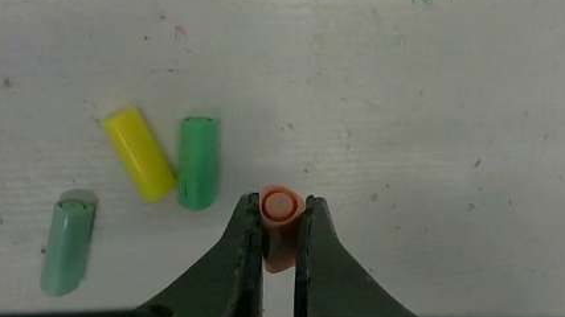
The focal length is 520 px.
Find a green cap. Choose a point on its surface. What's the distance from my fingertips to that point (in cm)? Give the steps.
Where the fingertips would meet: pixel (295, 208), depth ≈ 14.8 cm
Green cap: pixel (200, 131), depth ≈ 17.1 cm
Ahead = object depth − fingertip depth = 17.1 − 14.8 = 2.3 cm
Right of the fingertips ≈ -3.3 cm
Down from the fingertips ≈ -2.2 cm
Straight-line distance = √(ahead² + right² + down²) = √(2.3² + (-3.3)² + (-2.2)²) = 4.6 cm
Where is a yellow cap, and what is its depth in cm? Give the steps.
Pixel: (132, 139)
Edge pixels: (118, 113), (163, 196)
Apparent span = √((163 − 118)² + (196 − 113)²) = 94 px
Actual span ≈ 3.2 cm
Distance = focal length × actual span ÷ apparent span = 520 × 3.2 ÷ 94 = 17.7 cm
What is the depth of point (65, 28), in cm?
16.2
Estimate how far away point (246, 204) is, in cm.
14.1
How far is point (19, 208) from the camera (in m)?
0.17
